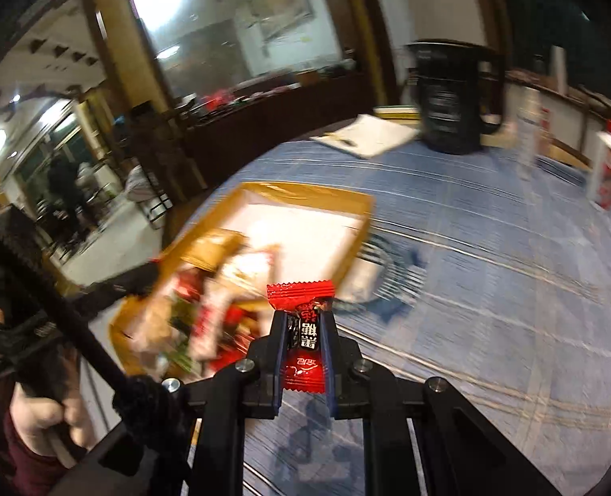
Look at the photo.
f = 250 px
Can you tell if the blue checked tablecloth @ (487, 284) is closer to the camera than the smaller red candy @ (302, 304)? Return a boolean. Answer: false
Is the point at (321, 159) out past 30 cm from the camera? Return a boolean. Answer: true
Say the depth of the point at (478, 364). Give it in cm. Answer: 15.6 cm
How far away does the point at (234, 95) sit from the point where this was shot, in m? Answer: 1.240 m
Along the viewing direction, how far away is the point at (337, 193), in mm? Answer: 314 mm
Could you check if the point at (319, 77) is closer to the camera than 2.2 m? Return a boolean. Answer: true
